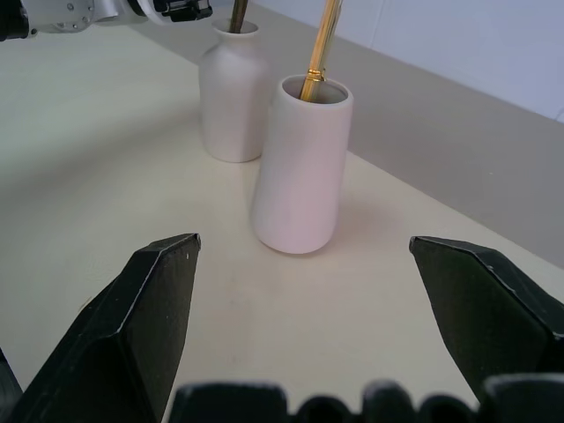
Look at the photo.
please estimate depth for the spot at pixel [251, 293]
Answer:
About 291 millimeters
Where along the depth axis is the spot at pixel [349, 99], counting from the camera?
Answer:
About 239 millimeters
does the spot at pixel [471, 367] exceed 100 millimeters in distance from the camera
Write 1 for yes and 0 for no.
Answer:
0
